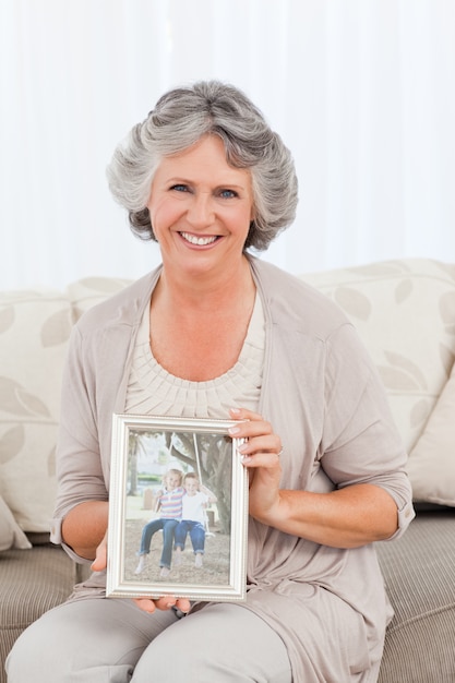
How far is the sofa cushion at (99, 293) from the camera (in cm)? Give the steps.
Endpoints: (74, 320), (132, 281)
True size ≈ 17.2 cm
Size in pixels = sqrt((132 - 74)^2 + (320 - 281)^2) = 70 px
Focal length ≈ 980 px
Distance from the camera = focal length * true size / size in pixels = 980 * 17.2 / 70 = 240.8 cm
